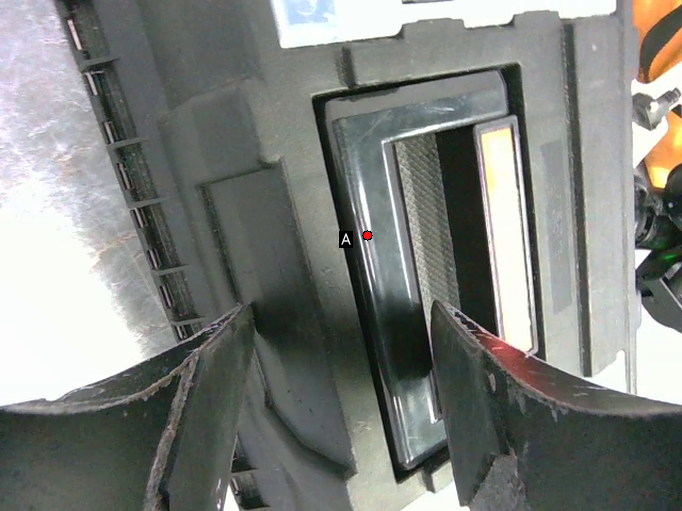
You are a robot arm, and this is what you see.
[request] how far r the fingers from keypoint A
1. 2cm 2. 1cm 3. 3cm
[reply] 3.
